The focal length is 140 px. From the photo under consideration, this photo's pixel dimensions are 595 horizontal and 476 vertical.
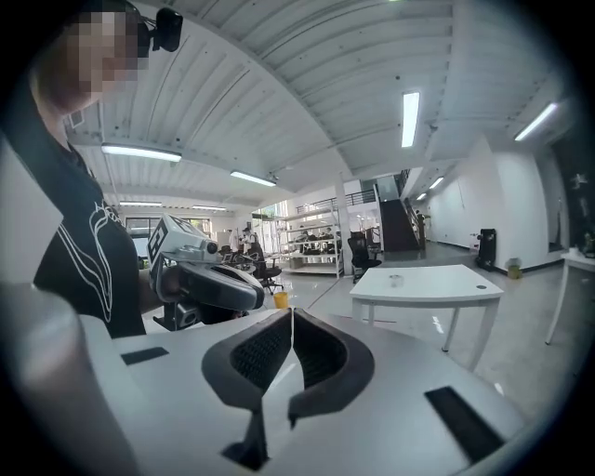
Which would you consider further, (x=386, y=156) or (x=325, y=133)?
(x=386, y=156)

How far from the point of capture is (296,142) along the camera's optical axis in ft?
7.563

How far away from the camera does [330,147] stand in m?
2.263

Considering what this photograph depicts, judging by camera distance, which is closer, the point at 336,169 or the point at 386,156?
the point at 386,156

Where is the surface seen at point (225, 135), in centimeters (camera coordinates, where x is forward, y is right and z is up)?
(181.8, -113.0, 169.8)

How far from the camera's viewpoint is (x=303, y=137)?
2160 mm

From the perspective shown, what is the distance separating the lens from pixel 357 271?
3.567 meters

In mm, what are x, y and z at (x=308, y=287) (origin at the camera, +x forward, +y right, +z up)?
(3144, 296, -1105)

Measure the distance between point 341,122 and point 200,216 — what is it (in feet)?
18.167

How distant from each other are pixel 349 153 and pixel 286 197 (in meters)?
2.598

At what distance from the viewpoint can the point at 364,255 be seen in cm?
311.6

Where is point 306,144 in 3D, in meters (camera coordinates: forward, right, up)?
(2.382, 0.210, 1.836)

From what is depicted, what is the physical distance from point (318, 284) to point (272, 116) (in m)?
3.428

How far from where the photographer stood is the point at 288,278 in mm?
4000

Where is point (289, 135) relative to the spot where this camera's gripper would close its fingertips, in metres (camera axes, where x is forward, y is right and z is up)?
(1.982, -0.093, 1.864)

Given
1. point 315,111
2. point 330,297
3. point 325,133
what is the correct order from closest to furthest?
point 315,111, point 325,133, point 330,297

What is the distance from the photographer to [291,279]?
387.3 cm

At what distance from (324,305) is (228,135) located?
326.0 cm

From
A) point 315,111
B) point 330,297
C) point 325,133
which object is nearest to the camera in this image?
point 315,111

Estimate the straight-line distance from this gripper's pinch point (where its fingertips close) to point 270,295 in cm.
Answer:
297.6

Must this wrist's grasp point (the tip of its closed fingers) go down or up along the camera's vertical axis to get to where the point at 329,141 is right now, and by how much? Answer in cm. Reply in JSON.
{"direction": "up", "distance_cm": 178.0}

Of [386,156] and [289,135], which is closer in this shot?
[289,135]

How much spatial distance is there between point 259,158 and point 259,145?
1.424 feet

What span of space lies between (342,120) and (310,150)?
0.929 m

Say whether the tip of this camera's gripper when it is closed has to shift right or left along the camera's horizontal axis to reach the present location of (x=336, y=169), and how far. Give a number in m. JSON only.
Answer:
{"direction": "right", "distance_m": 1.121}

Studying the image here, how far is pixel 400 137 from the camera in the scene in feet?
6.588

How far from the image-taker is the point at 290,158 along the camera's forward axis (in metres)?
2.830
